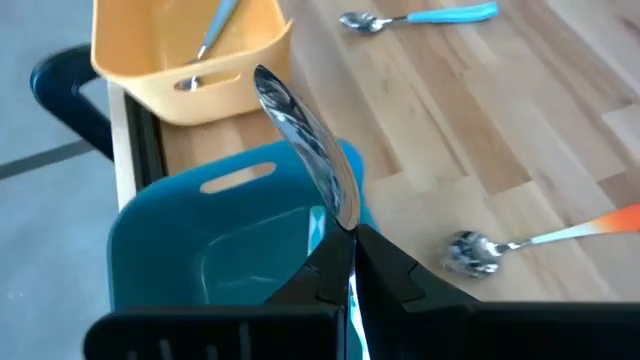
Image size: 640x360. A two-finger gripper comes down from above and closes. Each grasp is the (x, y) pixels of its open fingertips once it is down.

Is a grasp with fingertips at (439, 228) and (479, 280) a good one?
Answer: No

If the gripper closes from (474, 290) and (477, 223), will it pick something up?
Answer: Yes

